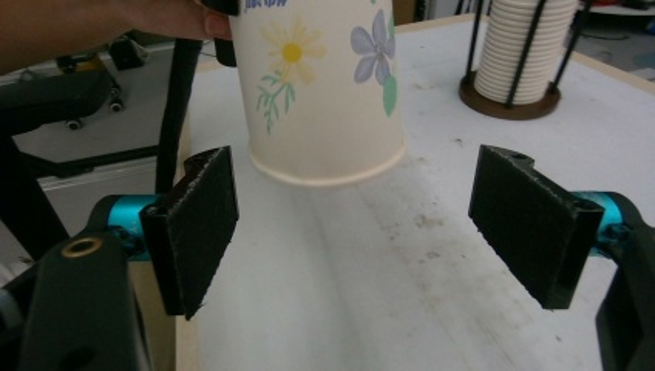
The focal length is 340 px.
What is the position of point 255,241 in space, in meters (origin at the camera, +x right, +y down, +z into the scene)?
(-0.054, 0.043, 0.255)

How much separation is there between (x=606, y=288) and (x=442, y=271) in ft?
0.32

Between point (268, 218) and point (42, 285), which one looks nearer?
point (42, 285)

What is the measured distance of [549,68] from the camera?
1.101ft

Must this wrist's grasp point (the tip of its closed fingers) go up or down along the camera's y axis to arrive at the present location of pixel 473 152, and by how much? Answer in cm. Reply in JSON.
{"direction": "up", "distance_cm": 3.7}

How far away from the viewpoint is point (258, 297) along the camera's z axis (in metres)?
0.22

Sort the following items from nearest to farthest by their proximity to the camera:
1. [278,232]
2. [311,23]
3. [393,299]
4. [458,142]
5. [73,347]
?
[73,347], [311,23], [393,299], [278,232], [458,142]

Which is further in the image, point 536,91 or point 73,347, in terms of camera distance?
point 536,91

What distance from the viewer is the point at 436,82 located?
426 millimetres

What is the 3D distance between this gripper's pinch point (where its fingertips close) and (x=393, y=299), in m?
0.12

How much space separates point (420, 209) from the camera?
10.57 inches

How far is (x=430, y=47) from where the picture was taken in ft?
1.68

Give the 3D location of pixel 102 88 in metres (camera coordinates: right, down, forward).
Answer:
(-0.256, -0.110, 0.380)

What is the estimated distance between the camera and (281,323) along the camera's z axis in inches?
8.13

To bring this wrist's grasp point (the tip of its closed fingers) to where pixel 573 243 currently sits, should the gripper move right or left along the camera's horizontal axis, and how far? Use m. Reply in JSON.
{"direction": "right", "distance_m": 0.043}

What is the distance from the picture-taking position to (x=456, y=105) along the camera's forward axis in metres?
0.38

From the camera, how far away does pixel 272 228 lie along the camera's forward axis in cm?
26.5

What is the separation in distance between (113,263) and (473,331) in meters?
0.20

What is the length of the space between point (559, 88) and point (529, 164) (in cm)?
39.2

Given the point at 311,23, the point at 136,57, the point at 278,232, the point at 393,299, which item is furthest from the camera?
the point at 136,57

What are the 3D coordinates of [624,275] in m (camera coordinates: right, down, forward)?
(0.059, 0.018, 0.066)

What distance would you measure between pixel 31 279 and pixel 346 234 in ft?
0.67

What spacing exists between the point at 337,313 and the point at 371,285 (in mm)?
29

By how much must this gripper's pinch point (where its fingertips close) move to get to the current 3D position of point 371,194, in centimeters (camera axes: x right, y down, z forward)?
(2.9, 0.1, 17.3)

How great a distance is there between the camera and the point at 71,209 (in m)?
1.22

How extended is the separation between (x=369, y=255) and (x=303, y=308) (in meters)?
0.06
